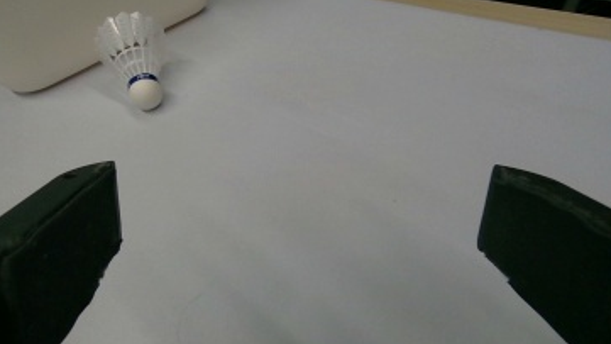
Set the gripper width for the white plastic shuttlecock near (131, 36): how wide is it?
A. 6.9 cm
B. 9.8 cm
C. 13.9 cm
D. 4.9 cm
D.

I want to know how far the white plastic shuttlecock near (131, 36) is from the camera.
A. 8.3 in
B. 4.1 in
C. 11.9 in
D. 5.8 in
C.

